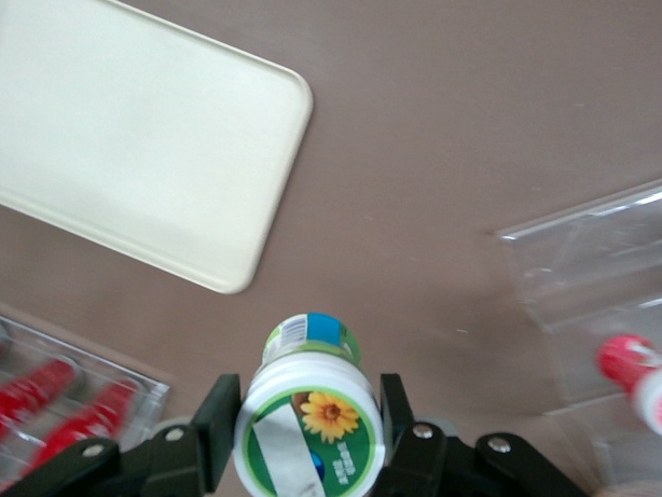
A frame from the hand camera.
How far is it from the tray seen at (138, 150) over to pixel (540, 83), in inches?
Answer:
17.8 inches.
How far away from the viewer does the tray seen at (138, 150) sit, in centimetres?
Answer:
48.4 centimetres.
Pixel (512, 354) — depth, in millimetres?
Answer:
493 millimetres.
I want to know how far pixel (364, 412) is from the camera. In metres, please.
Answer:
0.141 metres.
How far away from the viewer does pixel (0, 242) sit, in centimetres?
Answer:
52.7 centimetres.
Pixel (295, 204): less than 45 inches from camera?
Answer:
Yes.
